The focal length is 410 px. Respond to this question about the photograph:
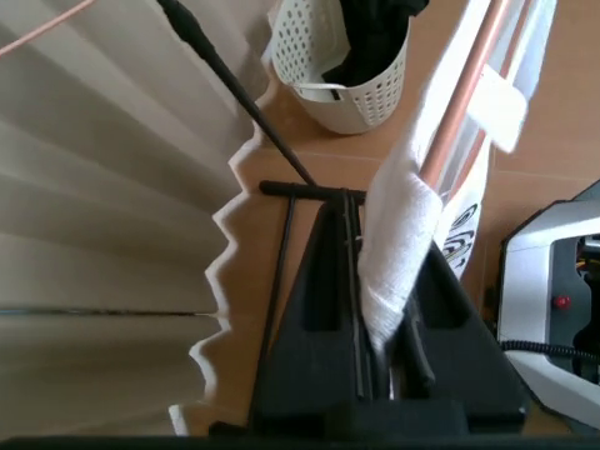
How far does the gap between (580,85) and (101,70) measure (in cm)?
132.5

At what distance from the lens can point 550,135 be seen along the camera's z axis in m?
1.192

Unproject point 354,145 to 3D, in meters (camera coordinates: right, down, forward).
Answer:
(0.180, -0.260, 1.321)

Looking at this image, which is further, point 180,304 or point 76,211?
point 180,304

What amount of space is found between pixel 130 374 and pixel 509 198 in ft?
3.754

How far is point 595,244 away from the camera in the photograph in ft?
3.003

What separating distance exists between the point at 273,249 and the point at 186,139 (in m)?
0.448

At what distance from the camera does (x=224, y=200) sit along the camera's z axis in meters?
1.280

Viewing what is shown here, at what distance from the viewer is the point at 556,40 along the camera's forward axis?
1.254 metres

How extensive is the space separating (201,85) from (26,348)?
687mm

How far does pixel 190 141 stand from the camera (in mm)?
1059

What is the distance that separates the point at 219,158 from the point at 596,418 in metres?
1.119

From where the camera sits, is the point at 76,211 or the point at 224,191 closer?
the point at 76,211

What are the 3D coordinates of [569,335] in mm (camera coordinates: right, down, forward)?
(596, 246, 843)

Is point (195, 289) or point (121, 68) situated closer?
point (121, 68)

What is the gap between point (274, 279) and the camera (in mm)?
1276

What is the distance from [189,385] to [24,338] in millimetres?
597

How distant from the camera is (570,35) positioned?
125.0cm

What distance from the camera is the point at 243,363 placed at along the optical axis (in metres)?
1.257

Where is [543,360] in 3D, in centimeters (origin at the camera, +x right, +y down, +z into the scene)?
(53.9, 30.2, 85.0)

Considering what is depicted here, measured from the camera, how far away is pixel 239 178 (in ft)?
4.461
